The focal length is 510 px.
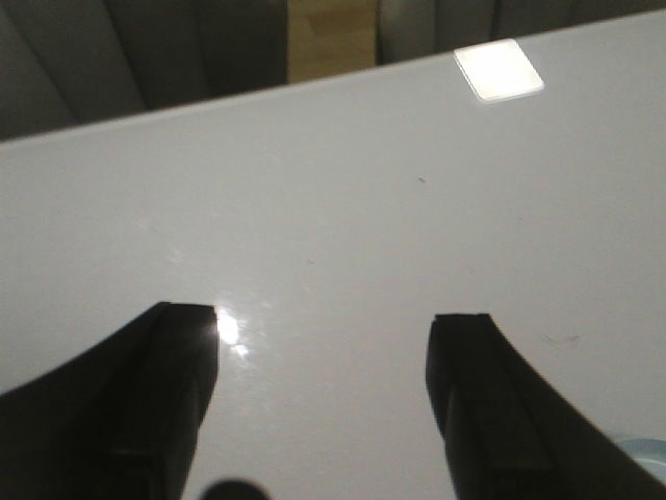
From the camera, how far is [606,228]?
0.552 m

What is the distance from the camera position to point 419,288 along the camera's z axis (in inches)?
20.19

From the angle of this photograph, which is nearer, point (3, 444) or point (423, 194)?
point (3, 444)

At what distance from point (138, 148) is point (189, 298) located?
215mm

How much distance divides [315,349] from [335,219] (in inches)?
5.84

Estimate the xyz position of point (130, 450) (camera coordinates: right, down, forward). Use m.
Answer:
(-0.029, 0.032, 0.074)

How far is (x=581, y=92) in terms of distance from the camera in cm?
66.9

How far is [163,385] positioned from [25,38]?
824 mm

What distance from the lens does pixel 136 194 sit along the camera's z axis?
57.6 centimetres

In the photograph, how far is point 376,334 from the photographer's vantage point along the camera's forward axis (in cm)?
48.5

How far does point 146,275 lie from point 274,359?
0.162 metres

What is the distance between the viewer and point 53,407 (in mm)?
75

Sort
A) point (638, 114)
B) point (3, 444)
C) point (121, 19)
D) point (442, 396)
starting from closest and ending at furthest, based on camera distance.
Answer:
point (3, 444)
point (442, 396)
point (638, 114)
point (121, 19)

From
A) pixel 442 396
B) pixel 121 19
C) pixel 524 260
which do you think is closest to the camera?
pixel 442 396

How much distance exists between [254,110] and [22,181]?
0.910ft

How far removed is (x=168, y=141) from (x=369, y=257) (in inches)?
11.32

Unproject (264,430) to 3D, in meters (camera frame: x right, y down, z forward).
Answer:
(-0.059, 0.174, 0.438)

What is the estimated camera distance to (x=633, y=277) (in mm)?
520

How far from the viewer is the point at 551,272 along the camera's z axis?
0.523m

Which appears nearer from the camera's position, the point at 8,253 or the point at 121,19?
the point at 8,253

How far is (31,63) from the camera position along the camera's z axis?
75.1 centimetres

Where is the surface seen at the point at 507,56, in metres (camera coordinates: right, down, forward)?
(0.238, -0.233, 0.704)
